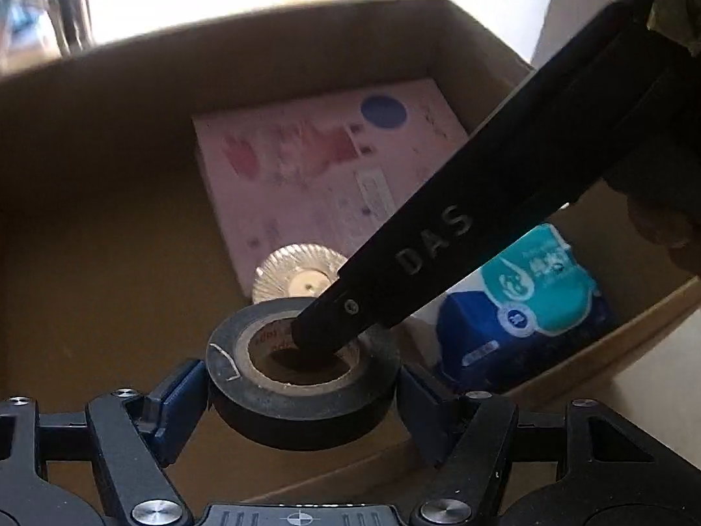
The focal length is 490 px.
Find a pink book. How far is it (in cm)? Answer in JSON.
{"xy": [320, 170], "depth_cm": 31.3}
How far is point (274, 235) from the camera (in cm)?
29.4
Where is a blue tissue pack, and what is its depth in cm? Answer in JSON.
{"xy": [530, 308], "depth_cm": 21.8}
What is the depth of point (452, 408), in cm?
10.7
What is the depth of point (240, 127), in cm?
32.0
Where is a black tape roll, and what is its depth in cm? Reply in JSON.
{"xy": [273, 405], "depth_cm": 12.1}
